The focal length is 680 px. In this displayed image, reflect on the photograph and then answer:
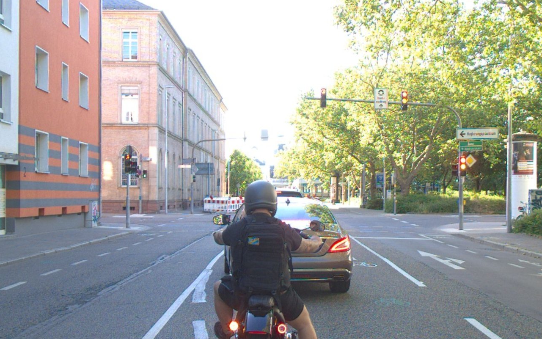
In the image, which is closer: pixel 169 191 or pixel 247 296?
pixel 247 296

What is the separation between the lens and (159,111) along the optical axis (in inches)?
2002

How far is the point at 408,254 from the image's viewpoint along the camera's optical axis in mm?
17708

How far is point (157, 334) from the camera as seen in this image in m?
7.58

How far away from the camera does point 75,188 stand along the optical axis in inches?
1099

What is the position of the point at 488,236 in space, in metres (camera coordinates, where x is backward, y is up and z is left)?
(-24.41, -2.31, -7.86)

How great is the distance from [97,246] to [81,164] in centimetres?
980

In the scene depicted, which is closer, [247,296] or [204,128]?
[247,296]

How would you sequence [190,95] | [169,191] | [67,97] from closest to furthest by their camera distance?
[67,97], [169,191], [190,95]

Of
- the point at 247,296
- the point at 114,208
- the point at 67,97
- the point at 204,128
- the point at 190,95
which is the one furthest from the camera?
the point at 204,128

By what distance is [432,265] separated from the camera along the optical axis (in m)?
14.9

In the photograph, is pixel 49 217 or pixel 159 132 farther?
pixel 159 132

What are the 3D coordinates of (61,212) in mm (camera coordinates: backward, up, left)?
(-26158, -1557, 7904)

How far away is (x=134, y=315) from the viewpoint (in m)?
8.81

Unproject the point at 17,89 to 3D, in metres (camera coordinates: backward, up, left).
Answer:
(-22.11, 2.40, 8.03)

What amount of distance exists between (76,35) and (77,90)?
2084 mm

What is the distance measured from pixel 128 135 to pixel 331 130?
2804 cm

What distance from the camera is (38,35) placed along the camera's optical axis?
23.8 meters

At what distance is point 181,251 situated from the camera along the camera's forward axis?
18.5 metres

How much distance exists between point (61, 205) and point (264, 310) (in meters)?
23.0

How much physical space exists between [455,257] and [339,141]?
176 ft

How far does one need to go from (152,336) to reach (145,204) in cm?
4158

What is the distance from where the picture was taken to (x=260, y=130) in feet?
171
